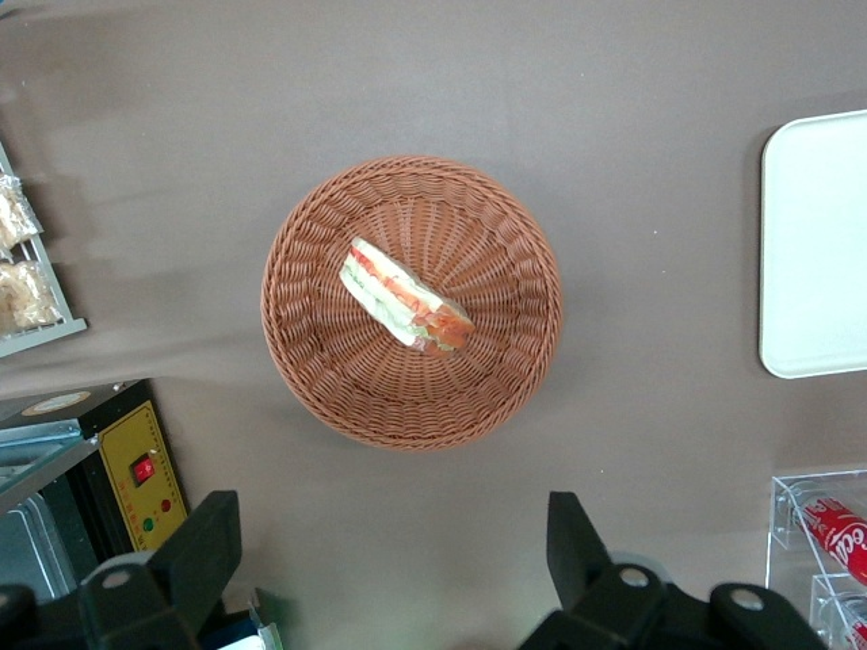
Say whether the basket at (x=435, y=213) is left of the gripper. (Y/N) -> N.
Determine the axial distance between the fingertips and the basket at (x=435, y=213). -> 0.390 m.
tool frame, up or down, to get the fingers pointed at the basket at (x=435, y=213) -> Up.
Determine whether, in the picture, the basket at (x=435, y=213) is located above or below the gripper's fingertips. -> Above.
